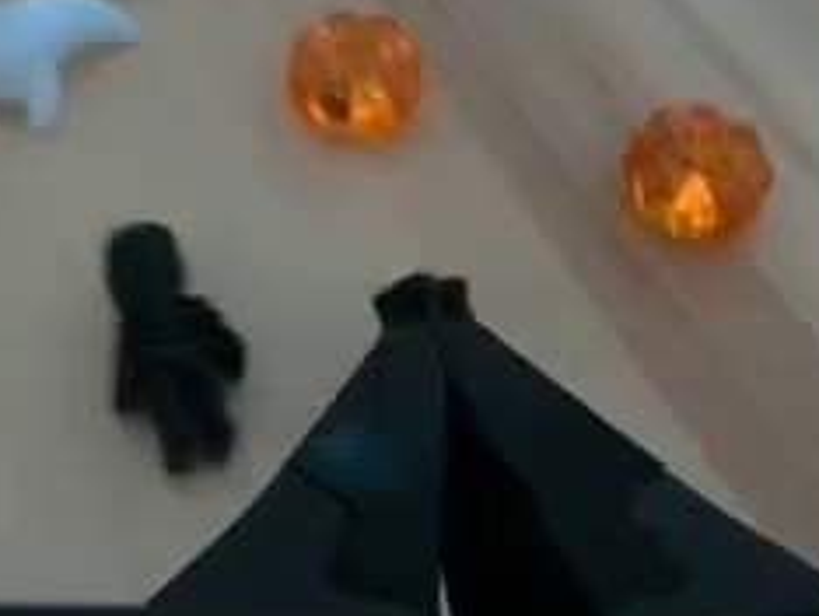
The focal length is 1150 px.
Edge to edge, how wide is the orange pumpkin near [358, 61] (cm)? around 2.2 cm
